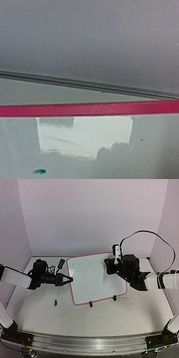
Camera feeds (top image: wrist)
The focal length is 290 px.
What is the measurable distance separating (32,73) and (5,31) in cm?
12.1

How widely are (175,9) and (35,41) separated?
309 millimetres

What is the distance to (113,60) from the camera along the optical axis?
22.20 inches

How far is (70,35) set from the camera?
1.872 feet

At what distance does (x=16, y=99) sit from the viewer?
59.0 centimetres

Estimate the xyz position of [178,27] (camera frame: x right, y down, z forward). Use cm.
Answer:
(14.8, -10.1, 46.4)

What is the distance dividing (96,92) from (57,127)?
42.9 centimetres

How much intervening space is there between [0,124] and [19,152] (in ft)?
0.06

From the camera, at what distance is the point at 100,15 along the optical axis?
51.5 centimetres

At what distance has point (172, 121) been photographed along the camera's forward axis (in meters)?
0.12

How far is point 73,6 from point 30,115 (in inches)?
16.51

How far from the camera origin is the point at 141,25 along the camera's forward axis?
1.614ft

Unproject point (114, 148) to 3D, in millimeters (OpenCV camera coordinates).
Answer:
(11, 27, 131)

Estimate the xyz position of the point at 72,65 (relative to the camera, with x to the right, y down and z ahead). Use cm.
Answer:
(-3.7, -5.1, 61.7)

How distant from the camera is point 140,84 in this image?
1.875 feet

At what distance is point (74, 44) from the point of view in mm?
580

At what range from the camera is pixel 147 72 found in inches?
21.52
